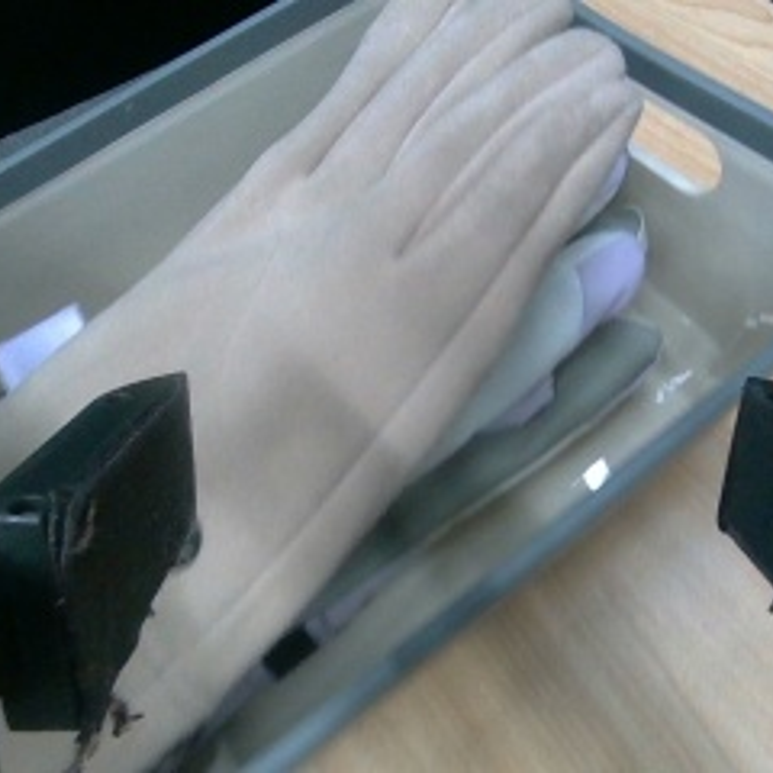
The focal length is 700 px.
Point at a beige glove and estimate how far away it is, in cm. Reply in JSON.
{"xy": [330, 304], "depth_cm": 15.1}
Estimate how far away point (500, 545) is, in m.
0.216
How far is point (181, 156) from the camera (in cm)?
24.6
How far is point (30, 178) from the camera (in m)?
0.221
